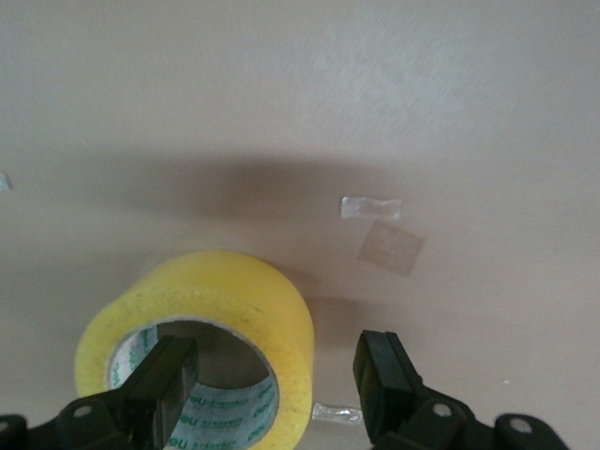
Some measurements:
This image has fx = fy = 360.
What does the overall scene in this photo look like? A yellow roll of tape stands on a plain, pale surface, with two black gripper fingers reaching in from the bottom edge. One finger extends into the roll's opening while the other is off to its right. A few small clear strips and a brownish square patch are also on the surface.
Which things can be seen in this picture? A roll of yellow tape, two black gripper fingers, some small clear strips and a brownish square patch on a pale surface.
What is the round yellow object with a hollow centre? A roll of tape
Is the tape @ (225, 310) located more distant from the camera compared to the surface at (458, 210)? no
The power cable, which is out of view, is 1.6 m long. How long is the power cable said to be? The power cable is said to be 1.6 m long.
